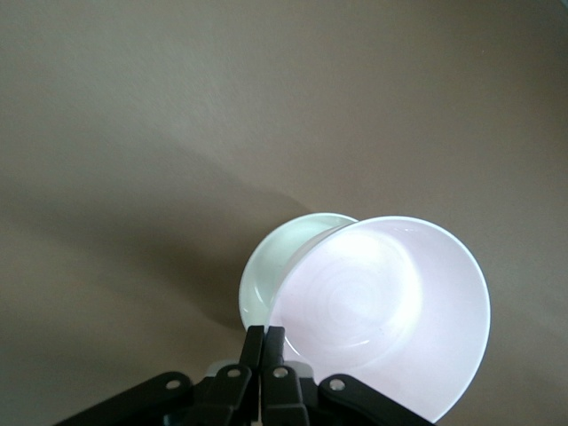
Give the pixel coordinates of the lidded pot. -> The camera can't see the lidded pot from here.
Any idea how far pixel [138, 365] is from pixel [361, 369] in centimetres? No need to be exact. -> My estimate is 18 centimetres.
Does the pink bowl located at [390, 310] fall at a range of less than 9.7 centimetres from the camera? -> No
